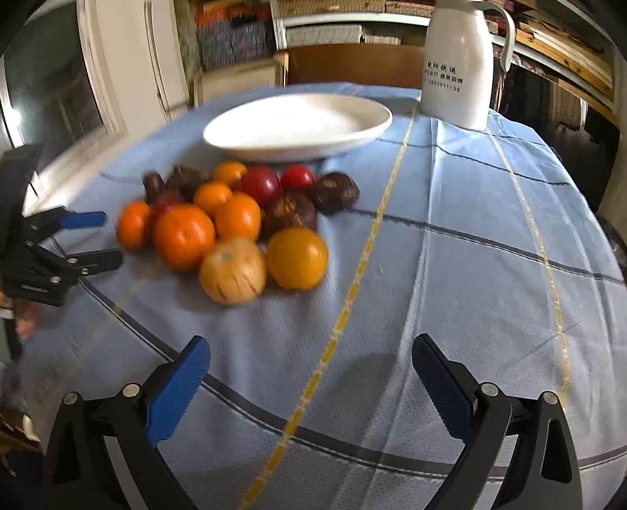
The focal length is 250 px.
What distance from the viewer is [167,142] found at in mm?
428

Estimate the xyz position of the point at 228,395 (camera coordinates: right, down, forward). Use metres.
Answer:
(-0.044, 0.071, 0.109)

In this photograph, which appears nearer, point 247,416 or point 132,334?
point 247,416

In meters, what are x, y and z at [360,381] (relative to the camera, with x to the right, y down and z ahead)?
(0.023, 0.062, 0.112)

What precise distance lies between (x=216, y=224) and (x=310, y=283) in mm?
82

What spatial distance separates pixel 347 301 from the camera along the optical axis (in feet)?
0.477

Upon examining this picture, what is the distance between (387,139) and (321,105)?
15.7 centimetres

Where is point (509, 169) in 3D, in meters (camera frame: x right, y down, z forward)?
(0.263, -0.118, 0.248)

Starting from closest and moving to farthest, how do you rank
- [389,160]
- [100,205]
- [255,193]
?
1. [255,193]
2. [389,160]
3. [100,205]

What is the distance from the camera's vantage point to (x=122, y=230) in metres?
0.175

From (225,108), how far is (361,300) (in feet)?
2.068

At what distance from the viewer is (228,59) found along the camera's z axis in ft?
3.783

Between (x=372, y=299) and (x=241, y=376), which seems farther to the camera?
(x=372, y=299)

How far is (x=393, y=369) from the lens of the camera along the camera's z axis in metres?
0.114

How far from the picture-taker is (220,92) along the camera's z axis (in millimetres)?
1201

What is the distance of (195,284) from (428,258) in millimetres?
165

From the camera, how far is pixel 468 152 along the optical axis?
10.98 inches

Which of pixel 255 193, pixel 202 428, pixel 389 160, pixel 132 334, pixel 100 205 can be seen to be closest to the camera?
pixel 202 428

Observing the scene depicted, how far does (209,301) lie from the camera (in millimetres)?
153

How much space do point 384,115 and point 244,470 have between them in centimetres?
38.5

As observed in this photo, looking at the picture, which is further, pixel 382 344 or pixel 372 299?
pixel 372 299

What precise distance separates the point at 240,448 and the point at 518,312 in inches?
7.20

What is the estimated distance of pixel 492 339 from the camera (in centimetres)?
11.5
